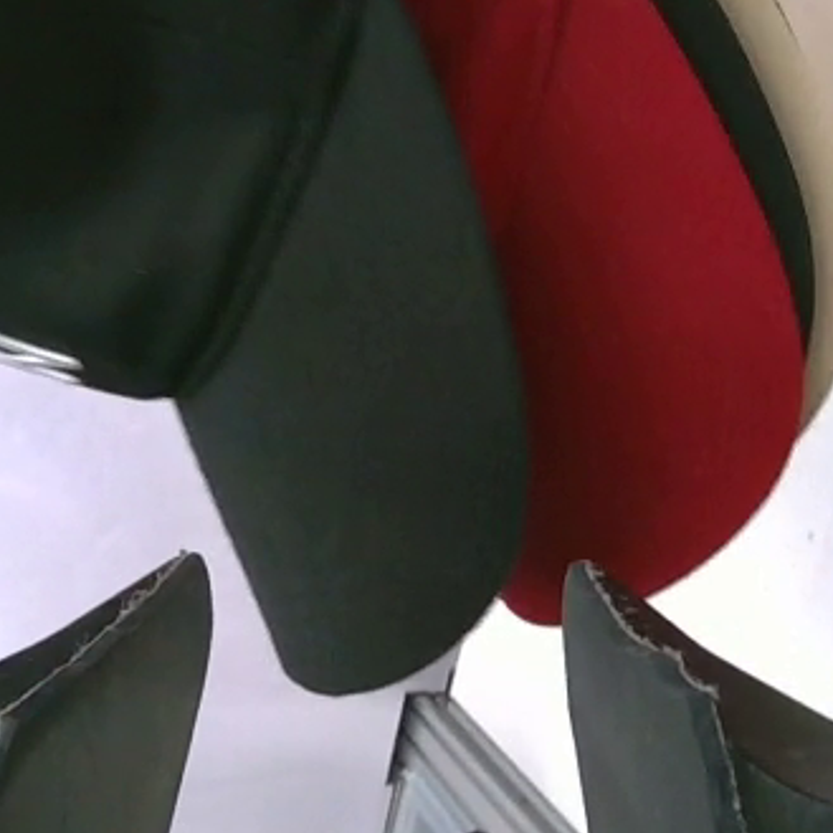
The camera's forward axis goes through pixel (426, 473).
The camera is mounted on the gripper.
How far is the black brim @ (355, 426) from the fingertips along the camera's axes (x right, y down, z forward)? Express x, y, z in centimetres as the signed offset from the fingertips to it.
(-0.7, -2.5, 3.7)
